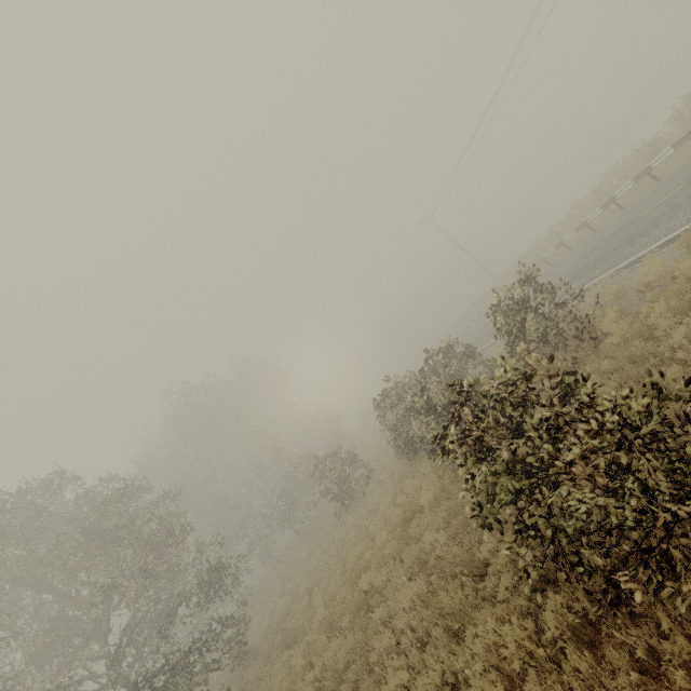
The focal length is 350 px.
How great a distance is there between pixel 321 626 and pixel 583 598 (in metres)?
8.75

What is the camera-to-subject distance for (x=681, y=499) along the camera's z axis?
3.77 metres

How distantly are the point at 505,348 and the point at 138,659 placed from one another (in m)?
17.9

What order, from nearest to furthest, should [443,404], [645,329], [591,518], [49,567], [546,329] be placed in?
[591,518]
[645,329]
[546,329]
[443,404]
[49,567]

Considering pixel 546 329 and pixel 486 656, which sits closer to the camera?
pixel 486 656

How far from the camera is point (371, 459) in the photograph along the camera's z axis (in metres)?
27.2

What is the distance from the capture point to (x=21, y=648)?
505 inches

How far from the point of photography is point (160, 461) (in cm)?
2883

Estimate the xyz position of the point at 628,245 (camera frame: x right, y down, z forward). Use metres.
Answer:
(10.22, -3.60, 12.46)

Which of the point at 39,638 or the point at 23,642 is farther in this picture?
the point at 23,642

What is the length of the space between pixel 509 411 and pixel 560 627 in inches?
106

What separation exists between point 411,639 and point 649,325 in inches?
337

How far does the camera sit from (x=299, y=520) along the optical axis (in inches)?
1041

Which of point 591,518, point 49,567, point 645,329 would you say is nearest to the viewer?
point 591,518

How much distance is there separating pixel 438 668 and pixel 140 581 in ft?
41.8

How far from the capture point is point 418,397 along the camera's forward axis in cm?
1163

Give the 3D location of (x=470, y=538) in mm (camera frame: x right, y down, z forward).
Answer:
(2586, 3996, 7164)

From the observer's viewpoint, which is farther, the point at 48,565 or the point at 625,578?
the point at 48,565

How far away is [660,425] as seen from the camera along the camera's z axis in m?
3.28

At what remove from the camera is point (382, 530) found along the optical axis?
12.8m
